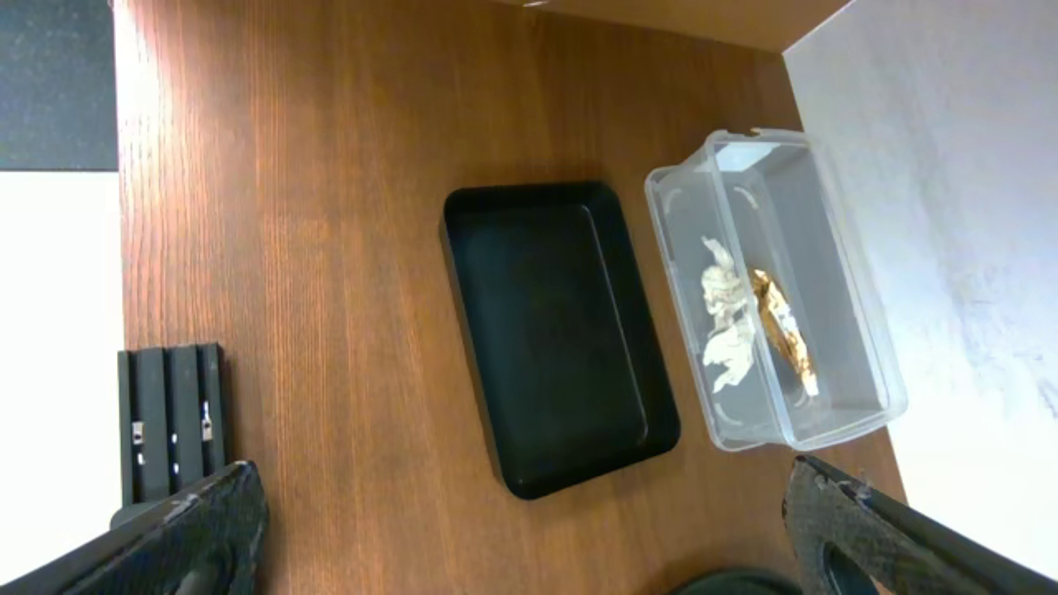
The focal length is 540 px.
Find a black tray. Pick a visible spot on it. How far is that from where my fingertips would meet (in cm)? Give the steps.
Where the fingertips would meet: at (525, 488), depth ≈ 9.5 cm
Black tray: at (559, 337), depth ≈ 51.6 cm
Ahead = object depth - fingertip depth = 51.6 - 9.5 = 42.1 cm
Right of the fingertips ≈ 2.8 cm
Down from the fingertips ≈ 0.4 cm
Total distance = sqrt(ahead^2 + right^2 + down^2) = sqrt(42.1^2 + 2.8^2 + 0.4^2) = 42.2 cm
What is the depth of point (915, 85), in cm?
63.0
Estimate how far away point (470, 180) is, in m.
0.52
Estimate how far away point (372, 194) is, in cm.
47.5
